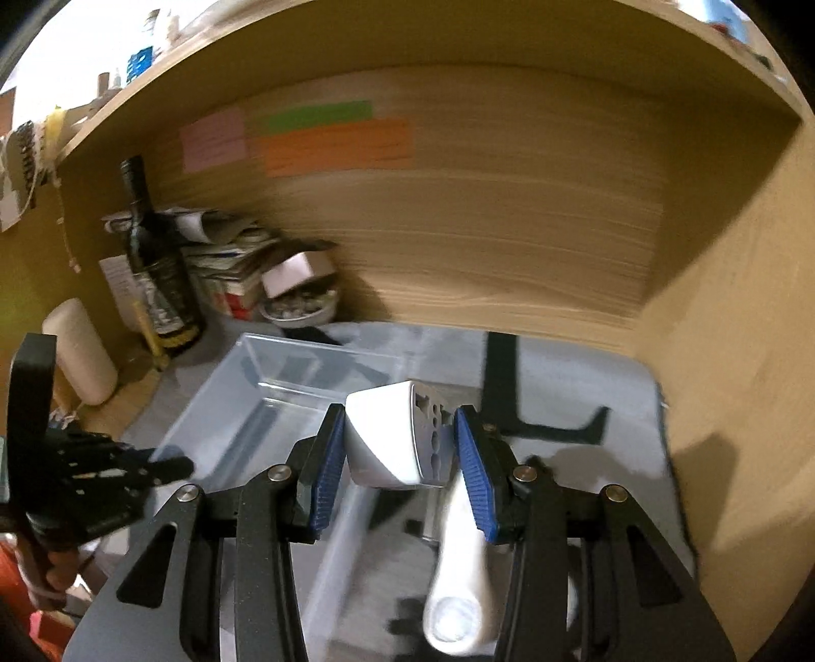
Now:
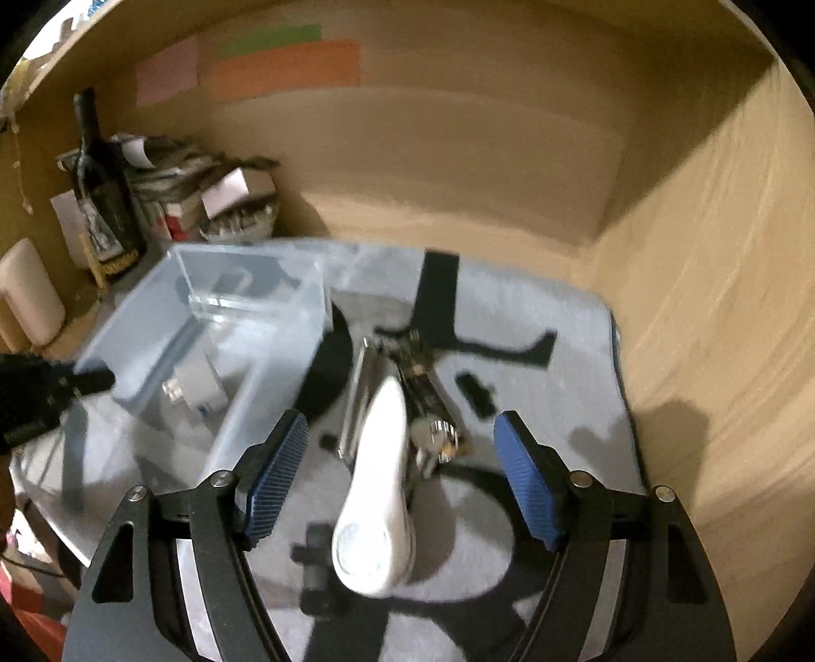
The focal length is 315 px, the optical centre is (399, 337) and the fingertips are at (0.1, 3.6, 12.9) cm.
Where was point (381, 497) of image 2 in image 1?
[468, 574]
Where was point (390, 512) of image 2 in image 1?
[474, 581]
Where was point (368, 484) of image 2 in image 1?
[456, 564]
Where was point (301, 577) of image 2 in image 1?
[392, 644]
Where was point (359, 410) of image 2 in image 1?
[441, 496]
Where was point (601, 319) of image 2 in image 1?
[648, 389]
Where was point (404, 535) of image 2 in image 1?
[487, 603]
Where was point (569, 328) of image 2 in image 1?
[620, 402]
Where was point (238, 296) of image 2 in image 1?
[309, 383]
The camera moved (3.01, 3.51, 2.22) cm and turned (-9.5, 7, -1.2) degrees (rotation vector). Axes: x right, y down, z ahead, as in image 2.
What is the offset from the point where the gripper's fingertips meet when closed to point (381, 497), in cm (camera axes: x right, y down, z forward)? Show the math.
Match in image 1: (468, 574)
Lens distortion: too large to triangulate
Depth by eye: about 15.4 cm
Right of the camera: about -0.9 cm
Down from the camera: about 8.6 cm
Offset = (right, down, depth) - fingertips = (-0.9, 8.6, 15.4) - (0.1, 3.6, 12.9) = (-1.0, 5.0, 2.5) cm
Would closing now pinch that exact spot? no
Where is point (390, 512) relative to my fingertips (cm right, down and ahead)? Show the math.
Match in image 1: (474, 581)
Lens distortion: too large to triangulate
Depth by eye: about 14.8 cm
Right of the camera: about -0.5 cm
Down from the camera: about 9.2 cm
Offset = (right, down, depth) - fingertips = (-0.5, 9.2, 14.8) - (0.1, 3.6, 12.9) = (-0.6, 5.6, 1.9) cm
Would closing now pinch that exact spot? no
